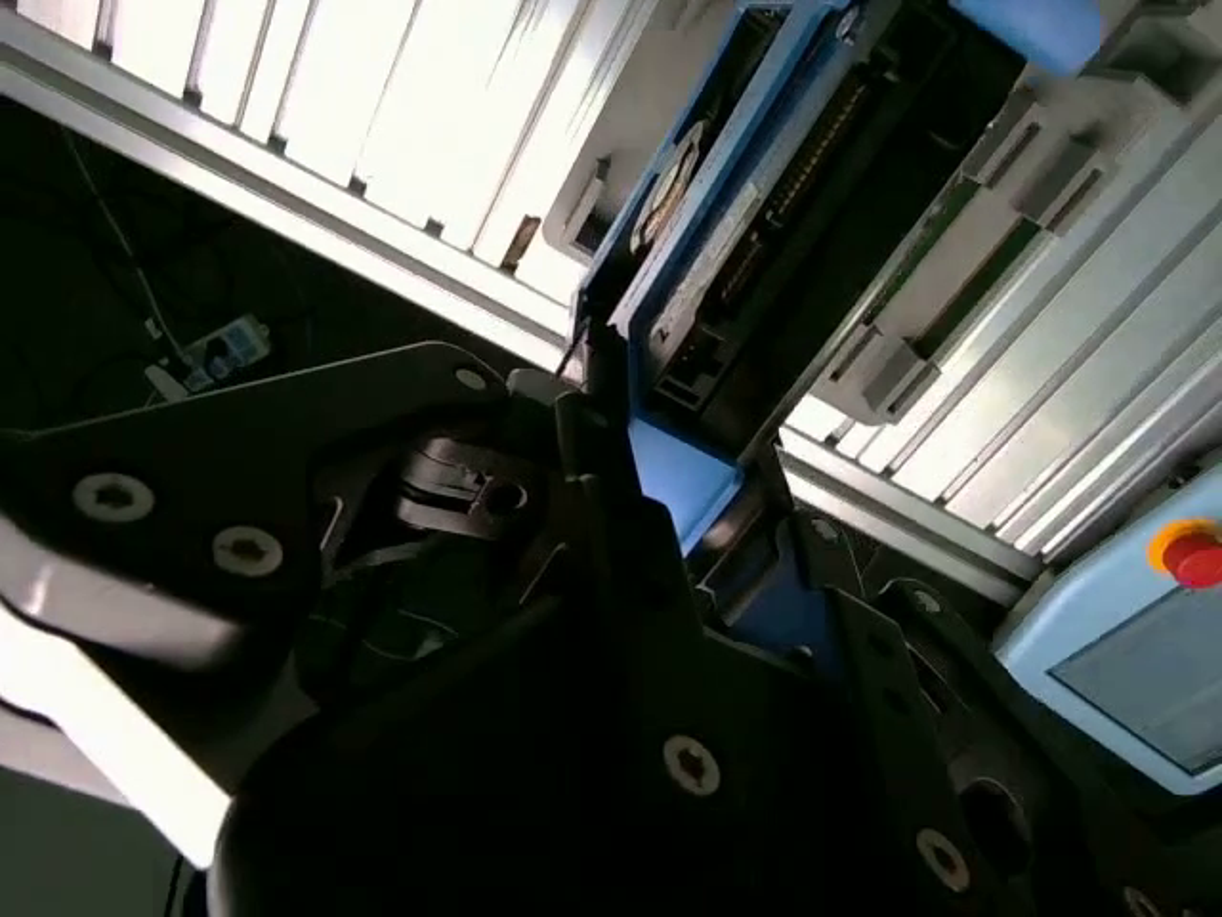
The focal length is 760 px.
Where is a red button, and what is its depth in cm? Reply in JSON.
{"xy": [1194, 554], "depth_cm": 38.2}
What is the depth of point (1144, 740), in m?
0.48
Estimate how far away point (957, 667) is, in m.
0.11
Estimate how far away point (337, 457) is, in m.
0.09
